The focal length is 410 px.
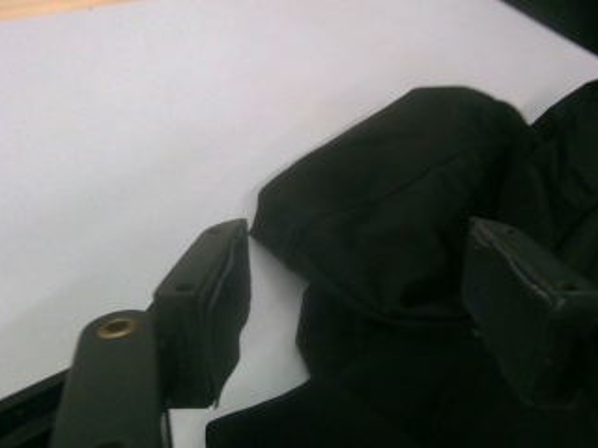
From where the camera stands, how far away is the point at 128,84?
24.0 cm

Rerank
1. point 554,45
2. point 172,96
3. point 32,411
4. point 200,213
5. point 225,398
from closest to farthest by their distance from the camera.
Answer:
point 32,411 < point 225,398 < point 200,213 < point 172,96 < point 554,45

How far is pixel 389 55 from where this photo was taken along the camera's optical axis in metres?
0.322

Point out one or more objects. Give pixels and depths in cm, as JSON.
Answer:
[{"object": "bag", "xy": [408, 213], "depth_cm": 19.1}]

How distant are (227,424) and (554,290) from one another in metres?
0.105

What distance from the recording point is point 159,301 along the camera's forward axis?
69mm

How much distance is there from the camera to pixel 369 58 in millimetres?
312

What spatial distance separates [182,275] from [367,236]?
11.9cm

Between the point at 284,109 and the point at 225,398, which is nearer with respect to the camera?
the point at 225,398

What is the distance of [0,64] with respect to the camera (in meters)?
0.230

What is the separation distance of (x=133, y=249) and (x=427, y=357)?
0.432 ft

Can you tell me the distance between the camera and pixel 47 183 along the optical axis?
190 mm

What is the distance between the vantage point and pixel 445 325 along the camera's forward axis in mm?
169

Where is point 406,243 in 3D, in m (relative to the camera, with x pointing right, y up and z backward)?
(0.049, -0.009, -0.184)

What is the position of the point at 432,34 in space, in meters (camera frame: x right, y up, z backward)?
(0.121, 0.171, -0.360)

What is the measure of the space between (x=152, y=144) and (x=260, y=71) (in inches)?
3.84

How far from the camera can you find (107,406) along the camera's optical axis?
53 millimetres

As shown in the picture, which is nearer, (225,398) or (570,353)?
(570,353)
